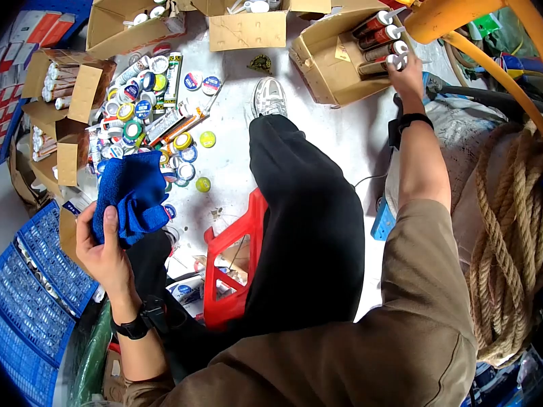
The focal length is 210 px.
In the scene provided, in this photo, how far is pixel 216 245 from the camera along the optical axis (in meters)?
0.772

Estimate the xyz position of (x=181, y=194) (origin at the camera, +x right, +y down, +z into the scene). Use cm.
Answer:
(-38.1, -3.6, 83.0)

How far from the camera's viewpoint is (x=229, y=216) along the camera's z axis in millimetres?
888

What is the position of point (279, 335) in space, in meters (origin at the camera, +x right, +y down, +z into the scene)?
(0.010, 0.200, 0.273)

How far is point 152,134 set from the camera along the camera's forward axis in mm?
623

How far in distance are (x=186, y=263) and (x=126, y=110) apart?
2.569 ft

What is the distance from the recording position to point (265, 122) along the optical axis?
476 mm

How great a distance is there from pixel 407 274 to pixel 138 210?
1.087 ft

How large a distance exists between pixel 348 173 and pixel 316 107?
0.990 ft

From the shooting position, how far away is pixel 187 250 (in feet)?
3.209

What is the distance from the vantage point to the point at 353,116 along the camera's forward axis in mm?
711

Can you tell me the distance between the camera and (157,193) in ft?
0.900

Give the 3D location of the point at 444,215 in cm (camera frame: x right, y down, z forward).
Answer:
(22.7, 1.7, 20.5)

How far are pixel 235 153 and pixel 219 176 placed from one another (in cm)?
11.5

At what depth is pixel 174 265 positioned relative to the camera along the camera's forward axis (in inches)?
39.50

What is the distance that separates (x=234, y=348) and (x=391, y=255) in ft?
0.894

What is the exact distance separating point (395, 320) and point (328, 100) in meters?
0.499

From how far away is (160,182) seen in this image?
297 millimetres
